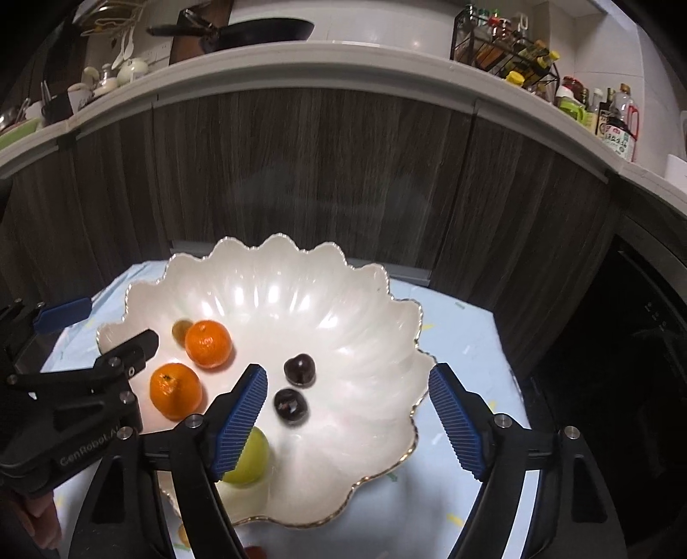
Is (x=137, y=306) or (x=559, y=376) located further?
(x=559, y=376)

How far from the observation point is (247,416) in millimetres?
89

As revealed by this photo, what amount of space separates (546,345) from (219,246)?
76.3 cm

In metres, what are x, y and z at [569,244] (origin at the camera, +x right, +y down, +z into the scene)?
(0.486, -0.112, 0.420)

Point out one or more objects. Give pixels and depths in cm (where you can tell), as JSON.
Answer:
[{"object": "white scalloped bowl", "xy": [343, 310], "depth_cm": 27.4}, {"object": "dark appliance", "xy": [622, 344]}, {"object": "small brown fruit", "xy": [181, 330], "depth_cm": 22.1}, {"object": "green fruit", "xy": [251, 458], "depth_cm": 13.4}, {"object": "cloth-covered round table", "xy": [472, 336], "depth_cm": 28.5}]

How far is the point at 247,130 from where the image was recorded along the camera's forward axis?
0.36 meters

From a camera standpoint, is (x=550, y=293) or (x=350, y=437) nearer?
(x=350, y=437)

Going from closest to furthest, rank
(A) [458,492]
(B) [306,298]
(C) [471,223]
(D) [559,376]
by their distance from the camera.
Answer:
(A) [458,492] < (B) [306,298] < (C) [471,223] < (D) [559,376]

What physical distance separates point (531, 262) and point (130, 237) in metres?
0.95

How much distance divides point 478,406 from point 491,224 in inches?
17.61

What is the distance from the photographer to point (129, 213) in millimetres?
455

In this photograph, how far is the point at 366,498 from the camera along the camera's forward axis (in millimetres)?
153

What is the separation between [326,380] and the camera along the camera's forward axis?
233 mm

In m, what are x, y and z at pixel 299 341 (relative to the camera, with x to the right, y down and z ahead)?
(-0.049, 0.046, 0.265)

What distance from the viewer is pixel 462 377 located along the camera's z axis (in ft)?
0.80

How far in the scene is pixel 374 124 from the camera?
0.35 metres

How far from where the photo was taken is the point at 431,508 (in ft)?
0.47

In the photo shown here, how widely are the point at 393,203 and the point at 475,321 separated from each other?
0.24 metres
